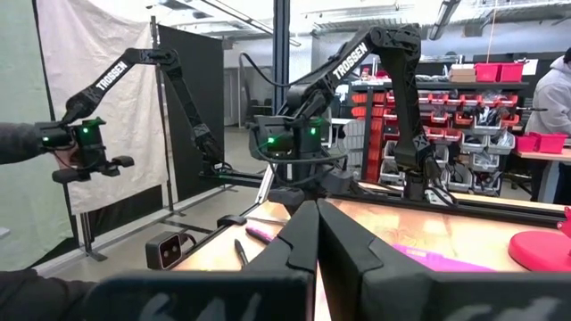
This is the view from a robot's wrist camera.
From the camera's viewpoint, the closer of the spot at (136, 139) and the spot at (473, 13) is the spot at (136, 139).
Relative to the camera, the spot at (479, 116) sits at a depth of 6 feet.
Relative to the camera, the spot at (118, 149) sits at a depth of 6 feet.
